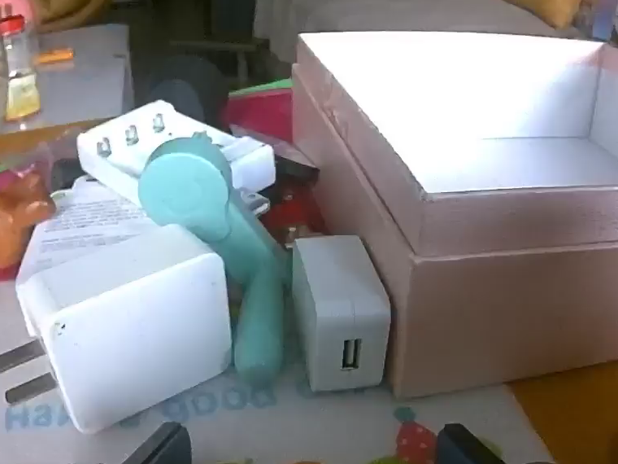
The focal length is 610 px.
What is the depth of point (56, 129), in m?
0.404
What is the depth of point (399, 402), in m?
0.184
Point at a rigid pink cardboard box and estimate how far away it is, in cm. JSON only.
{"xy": [549, 206], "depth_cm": 15.3}
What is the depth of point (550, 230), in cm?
15.8
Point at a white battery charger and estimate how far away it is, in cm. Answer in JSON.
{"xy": [341, 302], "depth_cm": 17.1}
